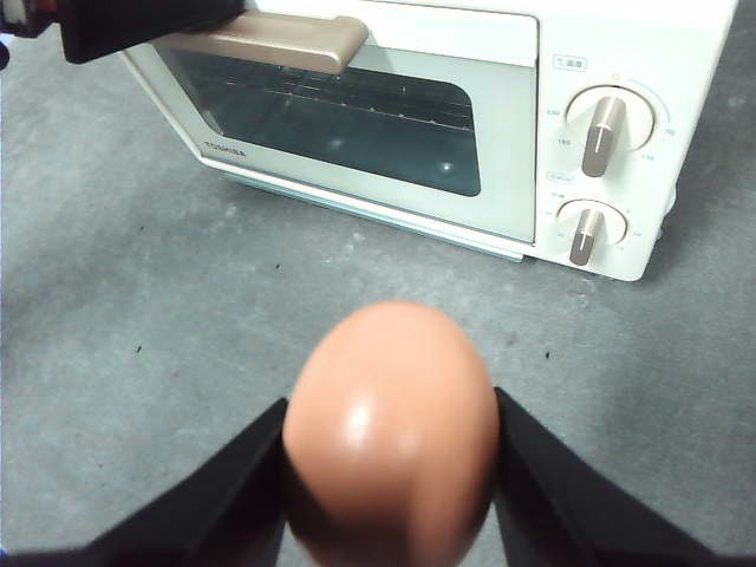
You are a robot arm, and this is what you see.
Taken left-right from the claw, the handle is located 5.3 centimetres to the left.
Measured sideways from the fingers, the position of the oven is 4.4 centimetres to the right.
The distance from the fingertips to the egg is 3.6 centimetres.
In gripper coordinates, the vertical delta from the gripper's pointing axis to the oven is 5.1 centimetres up.
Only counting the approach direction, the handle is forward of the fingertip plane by 16.7 centimetres.
